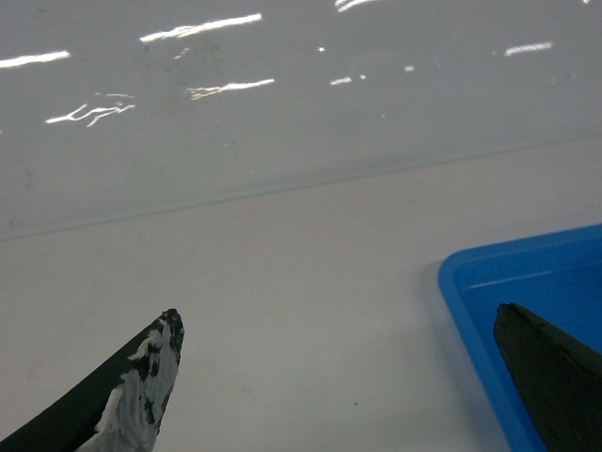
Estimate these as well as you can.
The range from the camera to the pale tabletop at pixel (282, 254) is 41.6 cm.
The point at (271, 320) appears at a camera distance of 36.1 cm.
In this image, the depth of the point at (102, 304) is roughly 40.2 cm.
